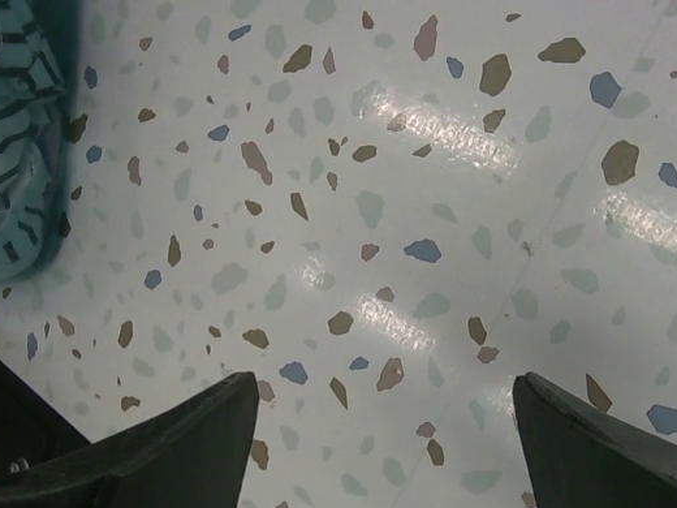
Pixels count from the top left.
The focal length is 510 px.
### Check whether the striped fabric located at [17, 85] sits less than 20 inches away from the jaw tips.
yes

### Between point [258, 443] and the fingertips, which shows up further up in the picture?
the fingertips

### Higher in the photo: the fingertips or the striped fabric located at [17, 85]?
the striped fabric located at [17, 85]

